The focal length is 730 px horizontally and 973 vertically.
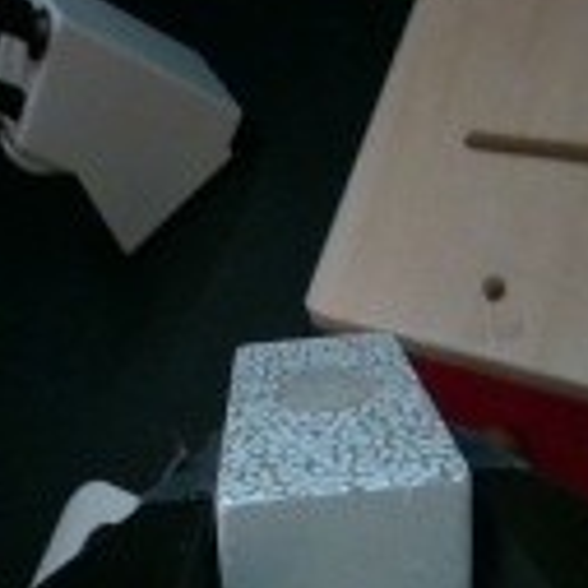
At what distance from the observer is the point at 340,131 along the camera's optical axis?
0.52m

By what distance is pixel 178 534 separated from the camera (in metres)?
0.10

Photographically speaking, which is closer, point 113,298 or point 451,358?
point 451,358

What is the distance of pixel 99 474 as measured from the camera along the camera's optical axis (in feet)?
1.50

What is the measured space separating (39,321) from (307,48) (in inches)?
10.09

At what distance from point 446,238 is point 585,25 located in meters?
0.09

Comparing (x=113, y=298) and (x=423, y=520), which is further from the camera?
(x=113, y=298)

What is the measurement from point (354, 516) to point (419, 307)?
0.593 ft

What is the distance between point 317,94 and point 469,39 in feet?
0.74

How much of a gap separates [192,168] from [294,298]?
115mm

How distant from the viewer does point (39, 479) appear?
47.4cm

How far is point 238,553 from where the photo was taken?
0.319ft

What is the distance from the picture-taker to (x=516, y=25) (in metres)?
0.32

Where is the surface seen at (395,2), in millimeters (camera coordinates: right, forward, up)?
(76, 558, 162)

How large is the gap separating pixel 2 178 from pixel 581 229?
0.54 m

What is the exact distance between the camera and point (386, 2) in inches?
22.10

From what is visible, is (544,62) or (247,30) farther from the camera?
(247,30)

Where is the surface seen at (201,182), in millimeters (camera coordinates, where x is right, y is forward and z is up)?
(-67, 530, 59)

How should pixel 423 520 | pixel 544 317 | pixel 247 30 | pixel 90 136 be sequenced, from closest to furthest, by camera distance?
pixel 423 520, pixel 544 317, pixel 90 136, pixel 247 30

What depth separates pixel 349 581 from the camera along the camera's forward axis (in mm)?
98

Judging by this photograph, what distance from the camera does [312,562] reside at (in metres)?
0.10

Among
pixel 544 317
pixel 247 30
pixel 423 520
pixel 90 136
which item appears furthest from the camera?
pixel 247 30

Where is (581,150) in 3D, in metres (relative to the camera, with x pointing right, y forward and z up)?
(0.109, 0.279, 0.040)
